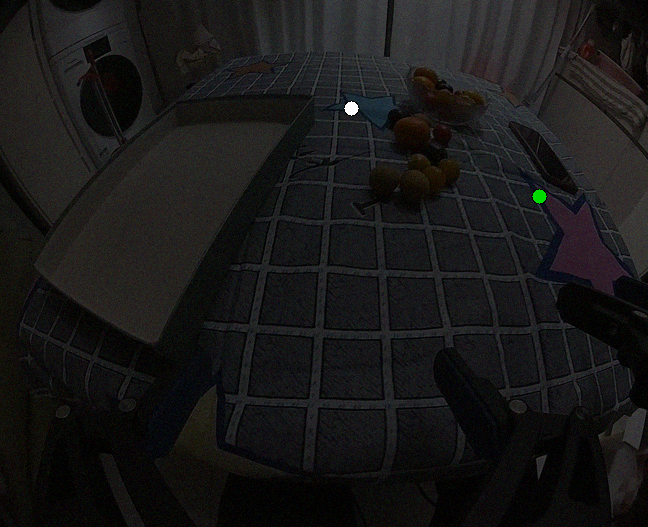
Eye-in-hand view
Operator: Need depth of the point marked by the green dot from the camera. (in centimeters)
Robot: 22.9 centimeters.
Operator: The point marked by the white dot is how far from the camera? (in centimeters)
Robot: 31.3 centimeters.
